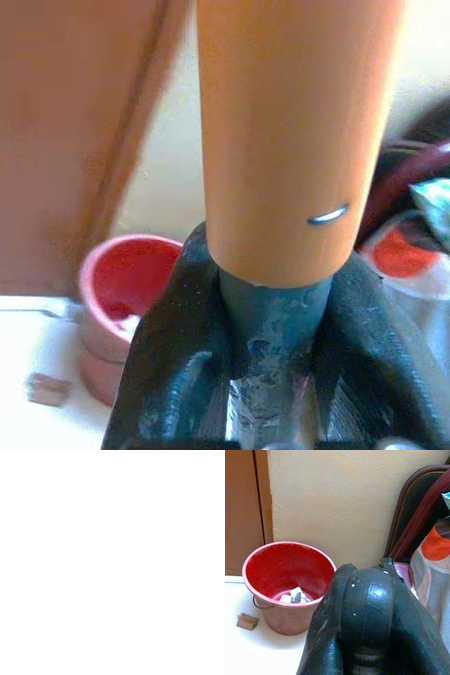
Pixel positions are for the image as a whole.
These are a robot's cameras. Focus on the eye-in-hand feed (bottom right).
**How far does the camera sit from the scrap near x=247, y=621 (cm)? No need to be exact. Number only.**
72

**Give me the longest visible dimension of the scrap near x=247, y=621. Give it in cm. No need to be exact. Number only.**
8

